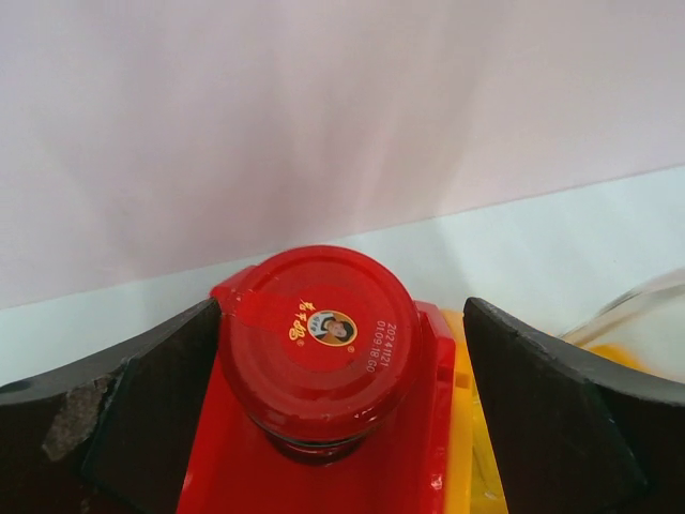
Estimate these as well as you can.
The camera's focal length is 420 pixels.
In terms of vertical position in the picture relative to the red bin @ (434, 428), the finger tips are further up.
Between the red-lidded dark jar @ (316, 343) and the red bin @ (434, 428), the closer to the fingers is the red-lidded dark jar.
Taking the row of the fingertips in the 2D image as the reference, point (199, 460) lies below it.
